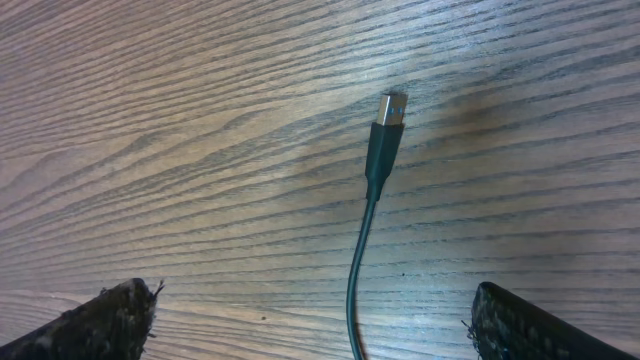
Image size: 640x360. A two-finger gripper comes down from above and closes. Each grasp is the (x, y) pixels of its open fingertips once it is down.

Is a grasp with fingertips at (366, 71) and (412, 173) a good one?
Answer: No

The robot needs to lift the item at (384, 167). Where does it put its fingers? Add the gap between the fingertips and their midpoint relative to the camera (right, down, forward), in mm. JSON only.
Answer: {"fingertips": [[323, 120], [455, 141]], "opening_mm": 60, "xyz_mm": [31, -22, 146]}

